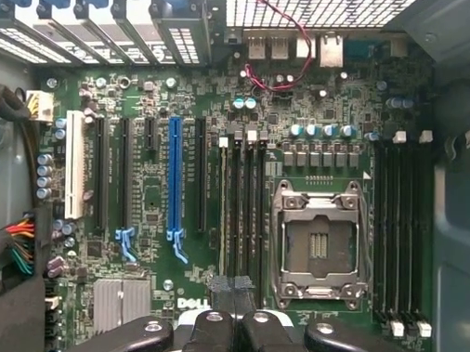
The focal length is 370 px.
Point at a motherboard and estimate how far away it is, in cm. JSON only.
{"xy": [185, 176], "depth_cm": 30.1}
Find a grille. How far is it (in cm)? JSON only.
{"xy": [335, 0], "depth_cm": 21.5}
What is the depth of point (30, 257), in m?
0.279
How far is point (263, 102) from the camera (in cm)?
29.9
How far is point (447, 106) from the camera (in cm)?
27.5
